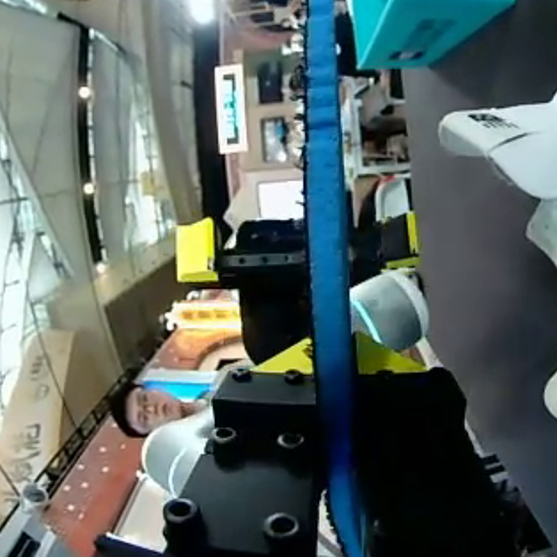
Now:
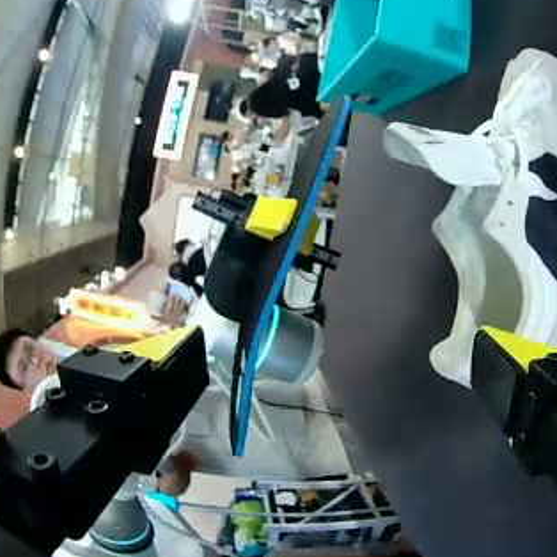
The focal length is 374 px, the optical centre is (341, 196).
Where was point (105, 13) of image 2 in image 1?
[131, 34]
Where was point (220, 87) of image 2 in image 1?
[268, 70]
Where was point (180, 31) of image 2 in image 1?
[209, 28]
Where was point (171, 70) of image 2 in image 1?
[213, 67]
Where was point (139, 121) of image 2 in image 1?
[197, 124]
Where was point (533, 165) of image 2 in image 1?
out of view
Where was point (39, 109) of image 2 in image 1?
[96, 142]
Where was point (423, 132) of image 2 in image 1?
[491, 119]
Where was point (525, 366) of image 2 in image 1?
on the gripper
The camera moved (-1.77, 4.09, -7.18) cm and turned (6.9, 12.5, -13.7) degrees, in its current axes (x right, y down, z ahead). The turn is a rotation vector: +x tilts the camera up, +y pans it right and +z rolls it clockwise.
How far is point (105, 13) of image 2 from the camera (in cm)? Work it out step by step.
Match in image 1: (131, 34)
Lens distortion: too large to triangulate
Depth by eye ≈ 477.1 cm
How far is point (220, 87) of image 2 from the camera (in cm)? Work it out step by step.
Match in image 1: (268, 70)
Lens distortion: too large to triangulate
Depth by eye ≈ 571.0 cm
